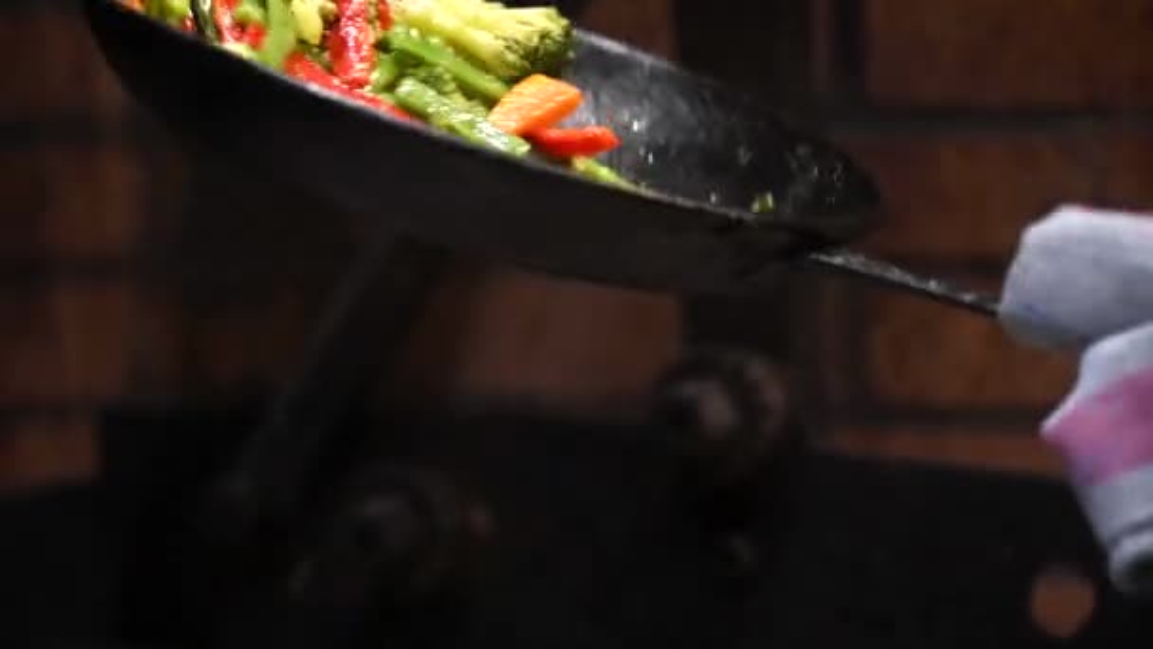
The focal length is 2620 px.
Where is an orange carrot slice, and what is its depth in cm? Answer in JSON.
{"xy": [535, 105], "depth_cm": 102.2}
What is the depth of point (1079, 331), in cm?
89.7
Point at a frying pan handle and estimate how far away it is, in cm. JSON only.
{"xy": [905, 281], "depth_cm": 91.6}
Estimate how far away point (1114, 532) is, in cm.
86.8
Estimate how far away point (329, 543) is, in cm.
132.8
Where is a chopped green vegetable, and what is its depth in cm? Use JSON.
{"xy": [456, 118], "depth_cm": 100.4}
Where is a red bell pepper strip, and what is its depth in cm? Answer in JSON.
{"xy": [334, 84], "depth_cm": 100.8}
